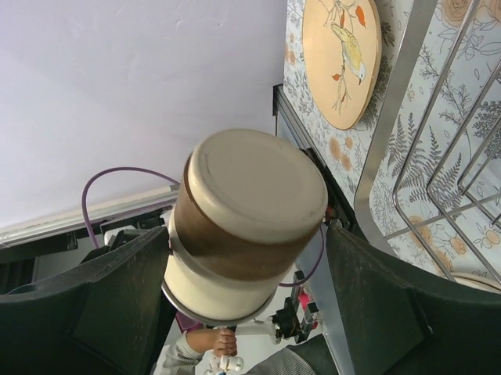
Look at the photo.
Q: Does the right half of the photo contain more or less of the tan bird plate near 341,29 than the left half?
A: More
Q: To centre the bird motif near 352,55 in the next shot, should the wrist yaw left or right?
A: Right
Q: Drag the tan bird plate near 341,29 horizontally toward the nearest side edge of the frame. Which of its sides is at the front, left or right?
A: Right
Q: With respect to the bird motif near 352,55, does a rightward slide of the gripper in the camera image move it away from it or toward it?
A: Toward it
